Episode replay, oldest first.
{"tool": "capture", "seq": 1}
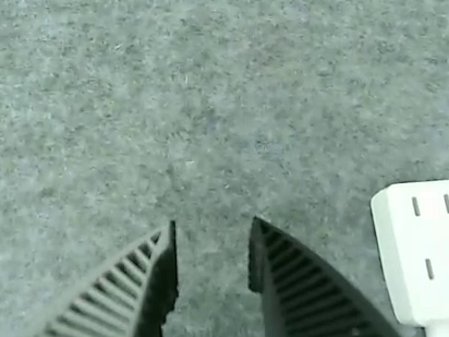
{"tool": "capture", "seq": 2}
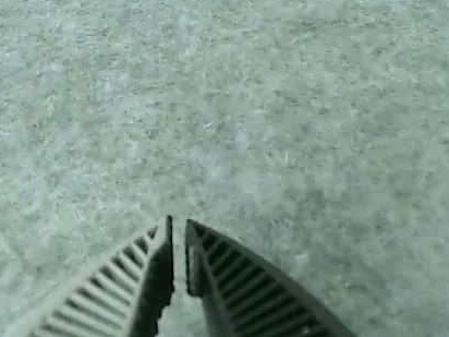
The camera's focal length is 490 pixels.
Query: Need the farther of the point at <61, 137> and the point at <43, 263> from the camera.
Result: The point at <61, 137>.
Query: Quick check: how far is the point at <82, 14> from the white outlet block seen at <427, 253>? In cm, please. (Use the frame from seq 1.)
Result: About 17.9 cm.
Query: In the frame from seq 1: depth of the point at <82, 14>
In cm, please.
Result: About 22.8 cm.
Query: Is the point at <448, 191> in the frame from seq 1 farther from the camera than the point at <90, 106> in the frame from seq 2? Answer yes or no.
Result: No.
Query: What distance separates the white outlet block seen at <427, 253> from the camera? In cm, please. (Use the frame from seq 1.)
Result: About 17.1 cm.
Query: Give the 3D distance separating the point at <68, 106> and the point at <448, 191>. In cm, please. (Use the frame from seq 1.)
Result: About 15.4 cm.
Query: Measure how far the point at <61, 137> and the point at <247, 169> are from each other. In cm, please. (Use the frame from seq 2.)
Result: About 8.3 cm.
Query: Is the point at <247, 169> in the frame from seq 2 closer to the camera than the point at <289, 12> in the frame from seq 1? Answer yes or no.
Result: Yes.
